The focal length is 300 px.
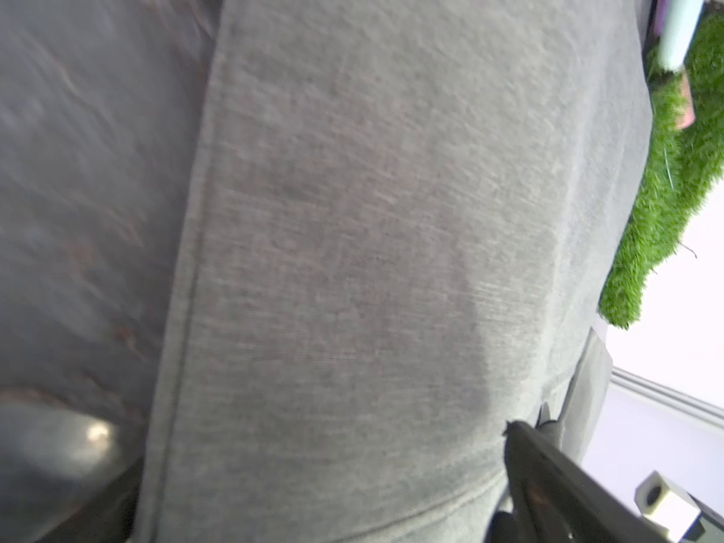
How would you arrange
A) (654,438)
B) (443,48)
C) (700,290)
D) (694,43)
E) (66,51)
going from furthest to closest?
(654,438)
(700,290)
(694,43)
(443,48)
(66,51)

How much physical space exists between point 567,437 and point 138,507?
17.50 inches

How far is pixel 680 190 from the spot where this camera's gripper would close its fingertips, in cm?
58.5

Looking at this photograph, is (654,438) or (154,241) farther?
(654,438)

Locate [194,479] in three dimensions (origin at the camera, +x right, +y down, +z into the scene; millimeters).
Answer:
(-43, 50, 76)

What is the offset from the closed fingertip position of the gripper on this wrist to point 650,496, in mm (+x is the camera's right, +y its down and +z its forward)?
(231, 116, 158)

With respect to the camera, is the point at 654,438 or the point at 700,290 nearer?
the point at 700,290

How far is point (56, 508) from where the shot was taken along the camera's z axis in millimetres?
73

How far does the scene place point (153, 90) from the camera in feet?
0.218

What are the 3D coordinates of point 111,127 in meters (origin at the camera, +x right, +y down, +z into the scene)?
(-0.056, -0.030, 0.063)

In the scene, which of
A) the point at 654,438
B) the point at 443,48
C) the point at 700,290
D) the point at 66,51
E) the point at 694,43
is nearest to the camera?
the point at 66,51

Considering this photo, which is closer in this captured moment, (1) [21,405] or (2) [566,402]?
(1) [21,405]

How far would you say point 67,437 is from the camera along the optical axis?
0.234ft

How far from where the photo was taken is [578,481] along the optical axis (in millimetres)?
73

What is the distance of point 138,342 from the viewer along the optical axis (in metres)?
0.077

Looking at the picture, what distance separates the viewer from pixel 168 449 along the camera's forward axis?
7.2cm

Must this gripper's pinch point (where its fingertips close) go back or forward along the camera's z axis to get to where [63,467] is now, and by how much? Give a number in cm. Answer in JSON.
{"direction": "back", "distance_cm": 2.4}

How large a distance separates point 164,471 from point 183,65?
93mm

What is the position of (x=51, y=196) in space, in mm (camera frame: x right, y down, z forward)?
(-65, -15, 59)

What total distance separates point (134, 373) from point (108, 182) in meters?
0.047

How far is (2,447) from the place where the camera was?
0.208 ft

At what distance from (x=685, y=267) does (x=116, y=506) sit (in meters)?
0.774

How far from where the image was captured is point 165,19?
65mm

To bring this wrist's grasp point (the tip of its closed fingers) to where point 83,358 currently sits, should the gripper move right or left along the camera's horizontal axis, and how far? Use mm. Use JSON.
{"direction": "left", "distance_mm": 62}

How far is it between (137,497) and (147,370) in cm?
2.8

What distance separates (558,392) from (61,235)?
1.319 feet

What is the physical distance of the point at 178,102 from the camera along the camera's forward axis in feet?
0.228
